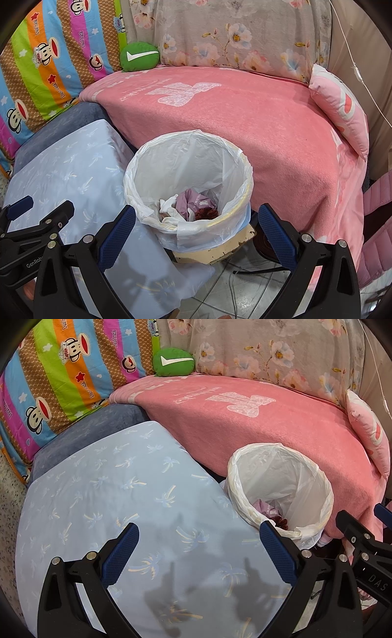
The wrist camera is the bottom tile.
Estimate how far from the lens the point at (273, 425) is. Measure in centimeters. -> That's 37.4 cm.
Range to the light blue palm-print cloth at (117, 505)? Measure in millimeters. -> The light blue palm-print cloth at (117, 505) sits about 263 mm away.
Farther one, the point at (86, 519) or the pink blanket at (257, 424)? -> The pink blanket at (257, 424) is the more distant one.
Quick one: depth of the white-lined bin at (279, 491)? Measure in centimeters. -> Looks like 41.7 cm.
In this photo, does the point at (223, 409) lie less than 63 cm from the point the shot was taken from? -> yes
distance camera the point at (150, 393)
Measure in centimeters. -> It's 64.7 cm away.
